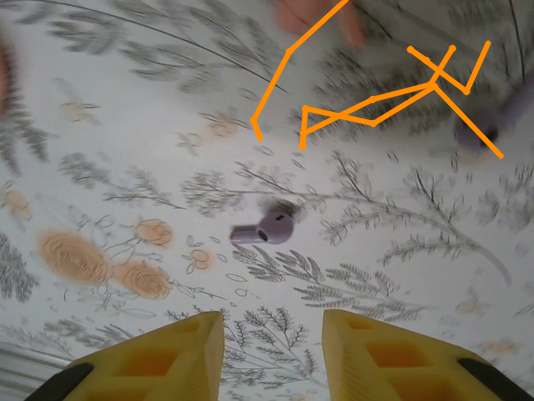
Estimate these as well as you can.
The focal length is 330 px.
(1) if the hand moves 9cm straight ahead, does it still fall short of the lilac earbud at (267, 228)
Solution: nope
